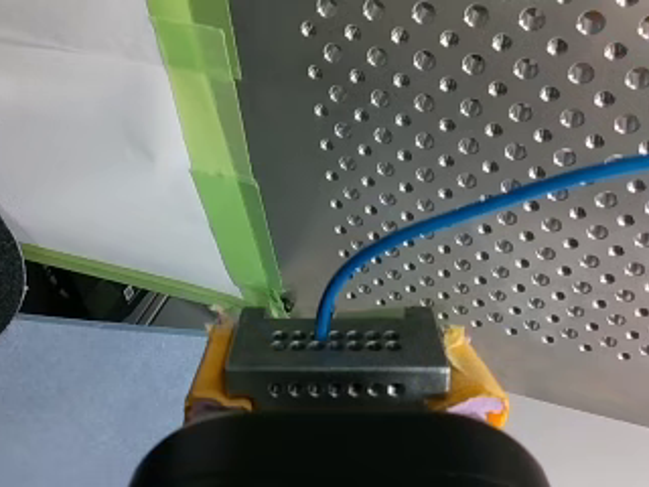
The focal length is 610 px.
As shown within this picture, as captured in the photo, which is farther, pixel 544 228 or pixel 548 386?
pixel 548 386

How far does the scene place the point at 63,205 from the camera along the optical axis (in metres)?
0.451

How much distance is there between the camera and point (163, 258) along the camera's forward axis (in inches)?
17.72

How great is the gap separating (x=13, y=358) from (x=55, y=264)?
3.45 inches

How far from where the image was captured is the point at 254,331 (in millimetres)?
121

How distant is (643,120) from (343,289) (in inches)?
8.01

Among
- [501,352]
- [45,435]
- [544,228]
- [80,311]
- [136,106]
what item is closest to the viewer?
[544,228]

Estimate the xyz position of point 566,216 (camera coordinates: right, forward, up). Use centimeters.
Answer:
(11.2, 28.3, 1.3)

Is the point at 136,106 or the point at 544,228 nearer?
the point at 544,228

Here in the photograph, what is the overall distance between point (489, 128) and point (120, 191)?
24.9 cm

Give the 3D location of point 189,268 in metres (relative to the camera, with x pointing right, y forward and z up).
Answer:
(-0.099, 0.447, -0.019)

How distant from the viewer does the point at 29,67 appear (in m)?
0.360

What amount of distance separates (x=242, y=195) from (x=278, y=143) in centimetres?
5.2

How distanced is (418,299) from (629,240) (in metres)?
0.127

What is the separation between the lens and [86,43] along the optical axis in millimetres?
323

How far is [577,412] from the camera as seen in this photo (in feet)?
1.298

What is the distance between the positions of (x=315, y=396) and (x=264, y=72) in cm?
20.8

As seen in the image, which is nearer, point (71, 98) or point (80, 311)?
point (71, 98)

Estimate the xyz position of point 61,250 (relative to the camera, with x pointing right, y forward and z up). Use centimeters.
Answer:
(-21.6, 50.5, -0.6)

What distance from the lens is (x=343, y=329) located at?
120 mm

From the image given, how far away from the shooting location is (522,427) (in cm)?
43.5

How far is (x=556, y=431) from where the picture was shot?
422 millimetres

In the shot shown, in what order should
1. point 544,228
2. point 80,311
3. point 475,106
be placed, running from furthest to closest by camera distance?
point 80,311 → point 544,228 → point 475,106
